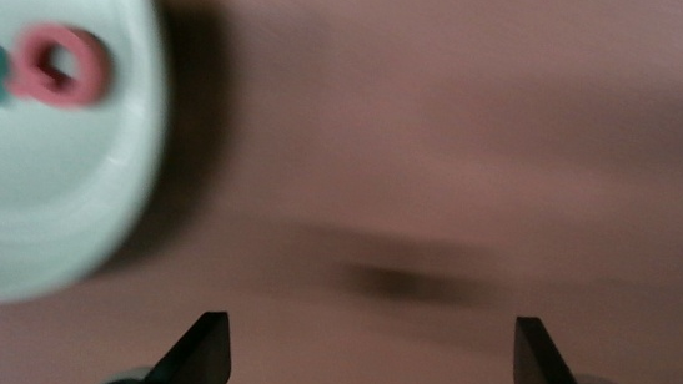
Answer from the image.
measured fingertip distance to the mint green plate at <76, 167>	14 cm
